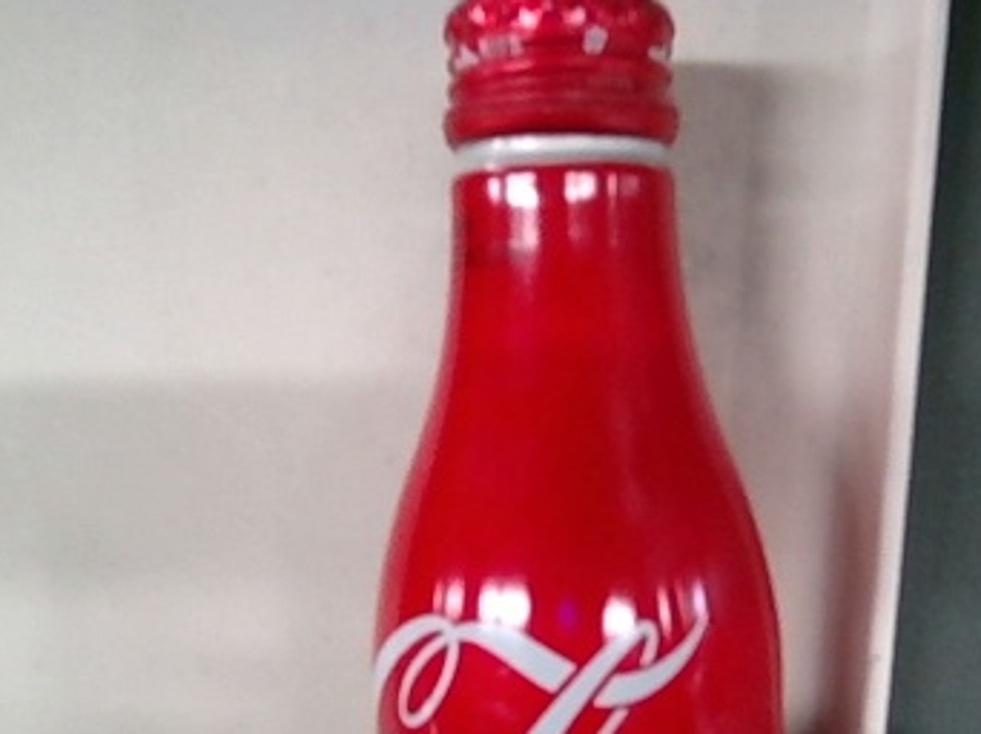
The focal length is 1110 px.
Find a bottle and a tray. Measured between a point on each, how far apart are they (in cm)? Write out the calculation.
Bottle: at (569, 623), depth: about 12.6 cm
Tray: at (98, 190), depth: about 17.5 cm
Difference in the image plane: about 9.7 cm
Depth difference = 17.5 - 12.6 = 4.9 cm
Distance = sqrt(difference in the image plane^2 + depth difference^2) = sqrt(9.7^2 + 4.9^2) = 10.9 cm
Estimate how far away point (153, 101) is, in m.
0.172
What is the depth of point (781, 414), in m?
0.164
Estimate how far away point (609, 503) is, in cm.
12.8
